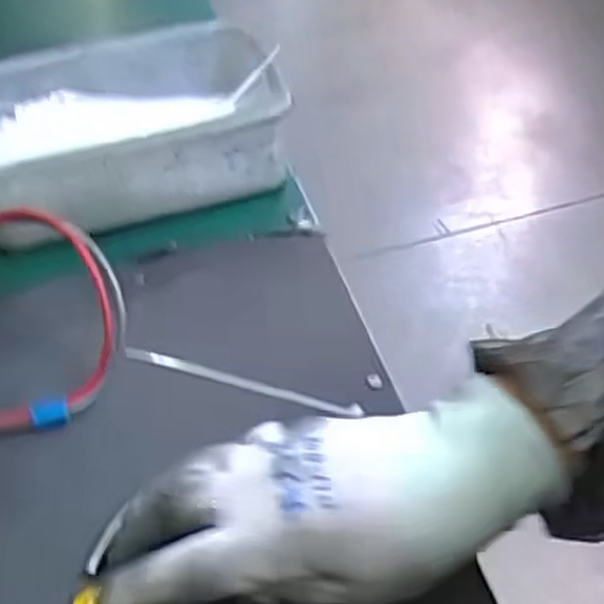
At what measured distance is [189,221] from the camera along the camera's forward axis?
54.8 centimetres

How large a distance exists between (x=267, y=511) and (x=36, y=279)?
32.6 cm

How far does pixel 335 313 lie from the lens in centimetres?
47.2

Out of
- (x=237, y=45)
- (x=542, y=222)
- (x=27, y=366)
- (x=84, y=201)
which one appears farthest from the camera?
(x=542, y=222)

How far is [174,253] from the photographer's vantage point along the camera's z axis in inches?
20.17

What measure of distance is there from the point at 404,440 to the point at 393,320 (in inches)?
48.33

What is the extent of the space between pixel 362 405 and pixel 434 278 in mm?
1218

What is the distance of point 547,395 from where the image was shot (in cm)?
30.1

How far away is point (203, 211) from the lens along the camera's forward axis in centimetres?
55.6

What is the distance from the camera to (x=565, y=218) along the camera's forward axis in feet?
5.63

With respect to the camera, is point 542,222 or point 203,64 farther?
point 542,222

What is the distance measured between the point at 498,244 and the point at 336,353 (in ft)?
4.22

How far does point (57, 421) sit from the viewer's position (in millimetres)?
418

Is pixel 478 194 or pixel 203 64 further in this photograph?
pixel 478 194

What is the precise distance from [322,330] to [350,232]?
1564mm

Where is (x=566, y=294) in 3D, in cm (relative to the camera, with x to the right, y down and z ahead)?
(50.8, -1.5, 153.9)

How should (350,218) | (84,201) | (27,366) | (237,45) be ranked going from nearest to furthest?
(27,366), (84,201), (237,45), (350,218)

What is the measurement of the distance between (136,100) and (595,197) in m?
1.35

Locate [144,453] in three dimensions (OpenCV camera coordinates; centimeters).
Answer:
(-9.5, 9.1, 48.2)

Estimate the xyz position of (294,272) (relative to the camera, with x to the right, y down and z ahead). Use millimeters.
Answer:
(-5, -19, 501)

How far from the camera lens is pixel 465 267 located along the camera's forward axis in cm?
161.9

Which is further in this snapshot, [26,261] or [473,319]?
[473,319]

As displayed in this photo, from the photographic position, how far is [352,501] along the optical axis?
0.29 m
